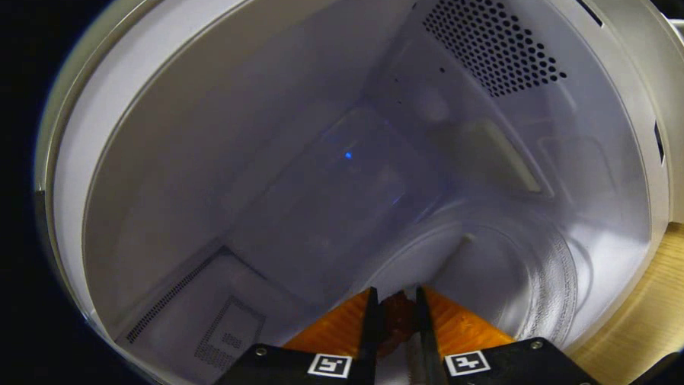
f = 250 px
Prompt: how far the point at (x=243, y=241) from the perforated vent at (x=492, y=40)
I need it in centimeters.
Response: 31.2 cm.

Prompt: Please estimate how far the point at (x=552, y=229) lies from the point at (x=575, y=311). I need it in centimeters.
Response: 7.4 cm.

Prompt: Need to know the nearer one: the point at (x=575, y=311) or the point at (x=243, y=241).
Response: The point at (x=575, y=311).

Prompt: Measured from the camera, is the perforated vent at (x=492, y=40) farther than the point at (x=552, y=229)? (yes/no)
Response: No.

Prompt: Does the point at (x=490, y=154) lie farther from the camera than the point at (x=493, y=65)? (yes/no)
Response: Yes.

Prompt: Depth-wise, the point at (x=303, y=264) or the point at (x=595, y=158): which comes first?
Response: The point at (x=595, y=158).

